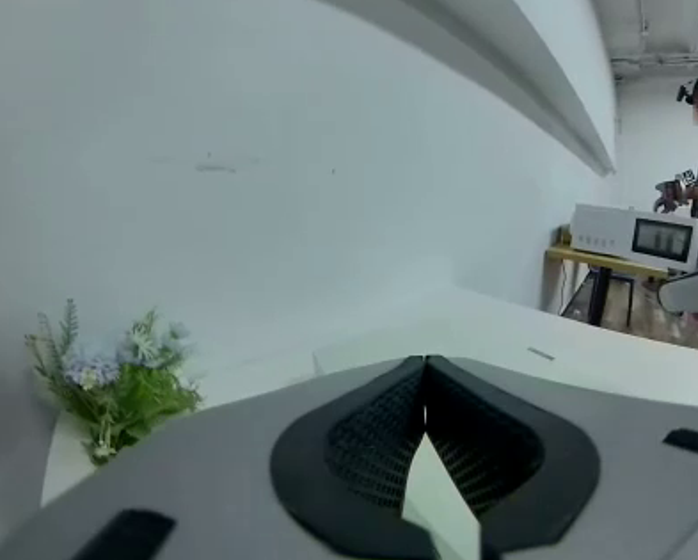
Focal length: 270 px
The camera depth at the spot at (x=283, y=345) is 45.2 centimetres.
The camera is separated from the spot at (x=478, y=16) by 40.6 centimetres.
The depth of the book at (x=475, y=329) is 46.5 centimetres.
The camera's distance to the spot at (x=361, y=139) comes out to 42.2 centimetres.
A straight line from the spot at (x=647, y=294) to the book at (x=475, y=329) would be 330.5 centimetres long.
The camera depth at the spot at (x=459, y=240) is 65.8 centimetres.
